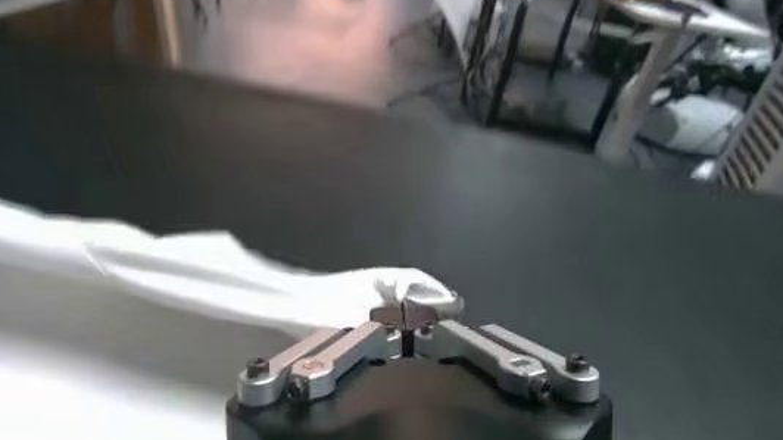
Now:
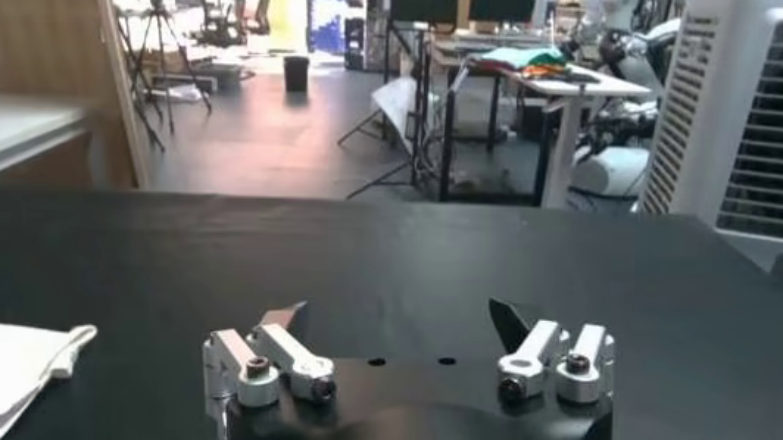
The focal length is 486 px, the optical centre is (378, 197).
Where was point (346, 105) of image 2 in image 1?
[404, 2]
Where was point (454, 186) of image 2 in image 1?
[505, 109]
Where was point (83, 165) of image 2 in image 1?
[108, 24]
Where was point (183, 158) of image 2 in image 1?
[224, 34]
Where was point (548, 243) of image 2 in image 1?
[631, 211]
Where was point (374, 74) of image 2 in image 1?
out of view
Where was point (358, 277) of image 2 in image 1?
[384, 216]
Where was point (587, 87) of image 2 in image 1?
[692, 20]
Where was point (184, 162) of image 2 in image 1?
[225, 39]
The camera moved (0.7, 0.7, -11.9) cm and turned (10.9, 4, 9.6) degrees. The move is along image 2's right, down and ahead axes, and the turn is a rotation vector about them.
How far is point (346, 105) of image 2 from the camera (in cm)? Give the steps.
Same point in image 1: (404, 2)
Lens distortion: small
With the camera's turn undone = (404, 2) rotated by (-10.9, -4, -9.6) degrees = (346, 104)
Parallax in y = 104 - 105 = -1 px, too small to triangulate
Depth by eye ≈ 473.5 cm
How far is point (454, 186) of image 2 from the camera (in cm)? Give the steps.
Same point in image 1: (505, 109)
Lens distortion: small
With the camera's turn undone = (505, 109) rotated by (-10.9, -4, -9.6) degrees = (459, 186)
Parallax in x = 459 - 454 = 5 px, too small to triangulate
Depth by eye ≈ 280.6 cm
